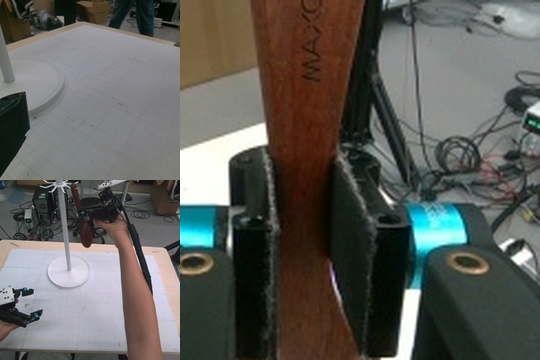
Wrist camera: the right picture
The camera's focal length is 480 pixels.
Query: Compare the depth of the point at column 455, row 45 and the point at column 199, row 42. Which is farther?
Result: point at column 455, row 45
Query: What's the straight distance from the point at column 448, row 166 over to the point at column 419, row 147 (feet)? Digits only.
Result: 0.5
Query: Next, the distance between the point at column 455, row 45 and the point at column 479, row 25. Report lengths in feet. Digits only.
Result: 0.8
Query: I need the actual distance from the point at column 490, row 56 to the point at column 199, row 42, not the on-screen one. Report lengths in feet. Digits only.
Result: 4.0
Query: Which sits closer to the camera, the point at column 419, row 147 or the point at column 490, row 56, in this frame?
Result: point at column 419, row 147
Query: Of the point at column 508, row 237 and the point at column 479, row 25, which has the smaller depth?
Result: point at column 508, row 237
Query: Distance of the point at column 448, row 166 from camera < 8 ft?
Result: yes
